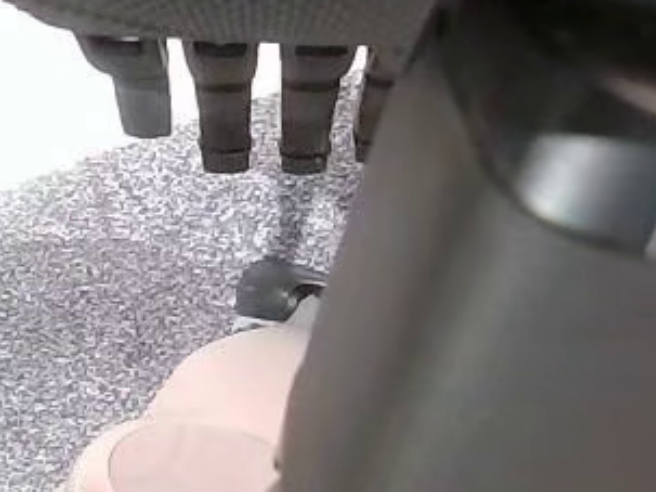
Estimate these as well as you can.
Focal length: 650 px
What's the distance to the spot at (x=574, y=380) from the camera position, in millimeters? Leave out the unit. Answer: 71
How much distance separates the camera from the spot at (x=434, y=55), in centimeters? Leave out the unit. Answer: 6.9
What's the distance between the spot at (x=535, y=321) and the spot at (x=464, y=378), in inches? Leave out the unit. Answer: 0.4
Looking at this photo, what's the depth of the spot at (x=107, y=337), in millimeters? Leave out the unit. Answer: 511
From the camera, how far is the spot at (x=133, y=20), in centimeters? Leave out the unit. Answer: 8.3
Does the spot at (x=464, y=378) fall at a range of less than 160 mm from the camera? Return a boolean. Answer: true
